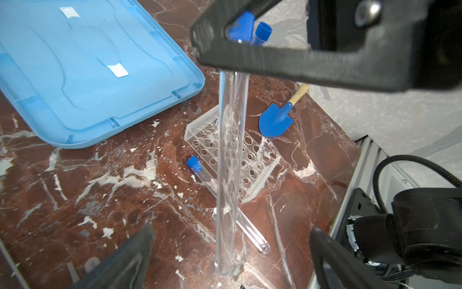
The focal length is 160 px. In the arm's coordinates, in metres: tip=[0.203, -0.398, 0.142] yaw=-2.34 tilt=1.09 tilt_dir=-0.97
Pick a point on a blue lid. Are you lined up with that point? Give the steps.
Blue lid: at (95, 69)
Spot straight below the gripper: (189, 248)
Gap right in the picture ≈ -0.176 m
Gap up in the picture ≈ 0.219 m
Picture right, in the arm's axes = (cos(yaw), sin(yaw)) = (cos(-2.34), sin(-2.34)) = (-0.696, -0.718)
Picture up, in the arm's axes = (-sin(yaw), cos(yaw)) = (0.718, -0.696)
Move = gap right × picture right + gap up × picture up = -0.176 × (-0.696, -0.718) + 0.219 × (0.718, -0.696) = (0.280, -0.026) m
Goal = tip + move = (0.203, -0.398) + (0.280, -0.026) = (0.483, -0.424) m
Length of the move = √(0.280² + (-0.026)²) = 0.281 m
Lined up (within 0.02 m)? 0.281 ≥ 0.02, so no
